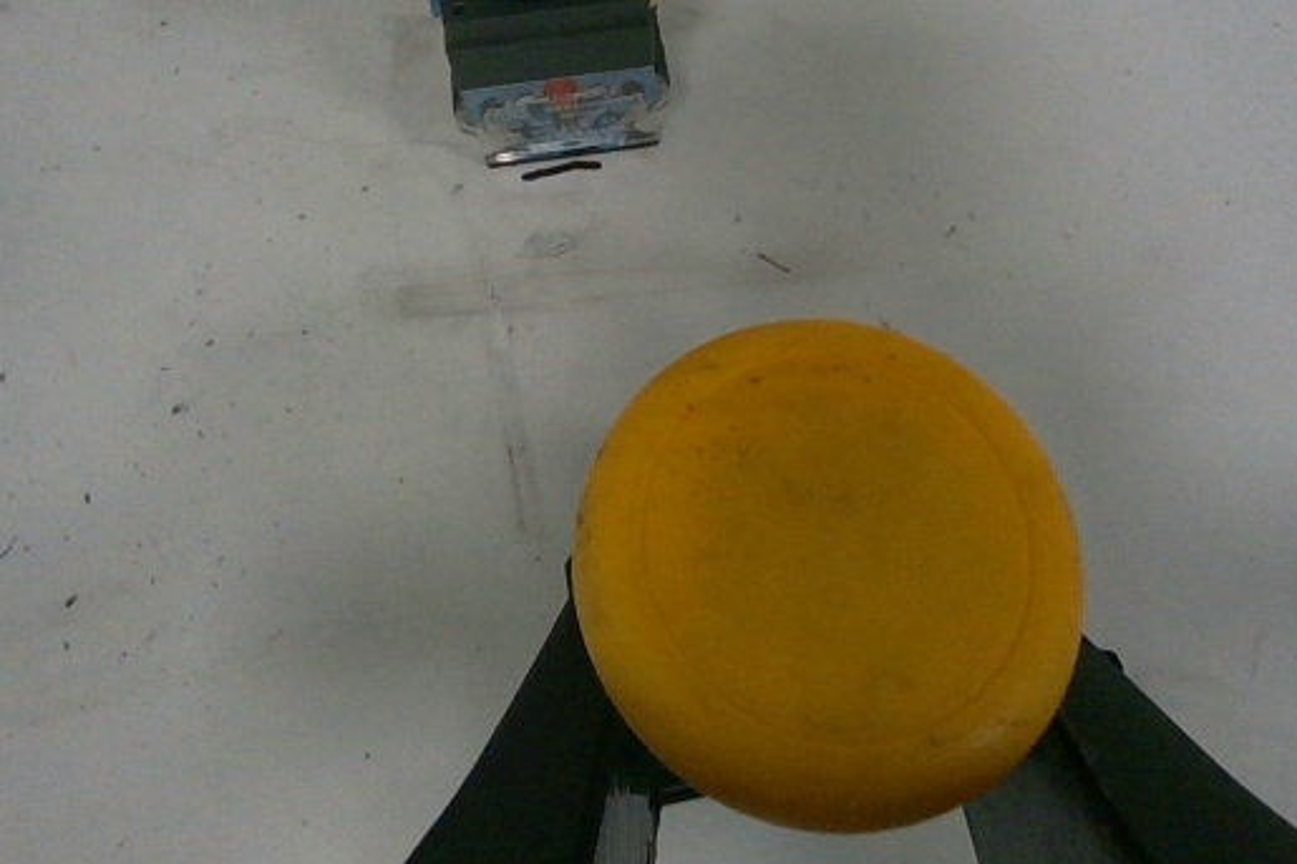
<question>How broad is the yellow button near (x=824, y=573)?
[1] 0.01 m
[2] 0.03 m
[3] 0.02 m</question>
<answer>2</answer>
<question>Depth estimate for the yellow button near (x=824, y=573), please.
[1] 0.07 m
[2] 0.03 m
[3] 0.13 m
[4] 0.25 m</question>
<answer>1</answer>
